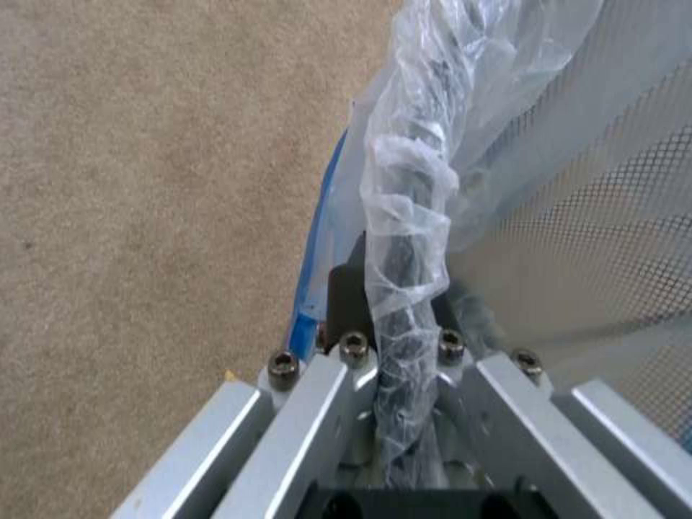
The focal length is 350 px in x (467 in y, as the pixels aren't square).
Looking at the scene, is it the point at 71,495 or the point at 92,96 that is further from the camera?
the point at 92,96

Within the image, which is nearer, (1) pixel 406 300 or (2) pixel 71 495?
(1) pixel 406 300

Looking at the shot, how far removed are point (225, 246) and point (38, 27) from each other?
29.0 cm

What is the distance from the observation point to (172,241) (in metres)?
0.382

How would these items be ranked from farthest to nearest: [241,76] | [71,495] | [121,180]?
[241,76]
[121,180]
[71,495]

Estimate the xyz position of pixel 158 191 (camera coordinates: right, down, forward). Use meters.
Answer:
(-0.213, -0.061, 0.390)

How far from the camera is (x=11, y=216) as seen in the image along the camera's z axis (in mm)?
350

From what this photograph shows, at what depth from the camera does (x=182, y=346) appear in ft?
1.189

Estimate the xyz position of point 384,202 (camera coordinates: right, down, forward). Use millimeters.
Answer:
(11, -14, 108)

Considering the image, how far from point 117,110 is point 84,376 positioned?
224mm

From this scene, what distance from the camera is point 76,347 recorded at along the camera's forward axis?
33.9 cm

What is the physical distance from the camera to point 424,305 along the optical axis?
0.106 metres

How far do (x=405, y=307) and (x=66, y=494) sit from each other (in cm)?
37.2

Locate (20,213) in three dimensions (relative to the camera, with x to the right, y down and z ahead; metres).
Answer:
(-0.336, -0.039, 0.352)

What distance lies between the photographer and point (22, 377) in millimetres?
323

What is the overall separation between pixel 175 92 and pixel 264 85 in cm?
10.7

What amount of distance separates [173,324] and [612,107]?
15.07 inches

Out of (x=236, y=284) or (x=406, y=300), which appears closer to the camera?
(x=406, y=300)

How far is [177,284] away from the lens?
1.227ft

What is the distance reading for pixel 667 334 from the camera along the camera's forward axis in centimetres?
18.6

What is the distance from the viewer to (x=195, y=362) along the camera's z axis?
0.362 meters

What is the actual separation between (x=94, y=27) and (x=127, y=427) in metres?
0.353

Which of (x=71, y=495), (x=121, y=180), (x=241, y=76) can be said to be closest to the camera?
(x=71, y=495)
